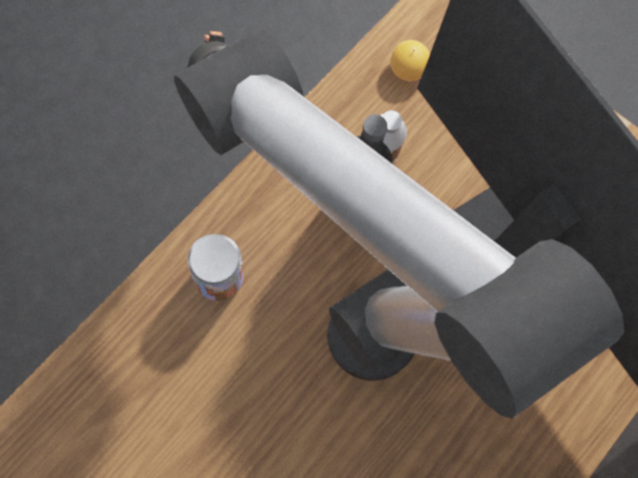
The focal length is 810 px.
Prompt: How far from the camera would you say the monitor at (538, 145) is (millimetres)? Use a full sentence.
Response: From the lens, the monitor at (538, 145) is about 987 millimetres away.

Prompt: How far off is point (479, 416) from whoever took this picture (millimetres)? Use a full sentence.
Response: The estimated depth of point (479, 416) from the camera is 1191 millimetres.

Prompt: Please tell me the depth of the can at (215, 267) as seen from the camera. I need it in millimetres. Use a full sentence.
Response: The range from the camera to the can at (215, 267) is 1119 millimetres.

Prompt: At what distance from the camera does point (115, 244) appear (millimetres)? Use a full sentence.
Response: The distance from the camera to point (115, 244) is 2078 millimetres.

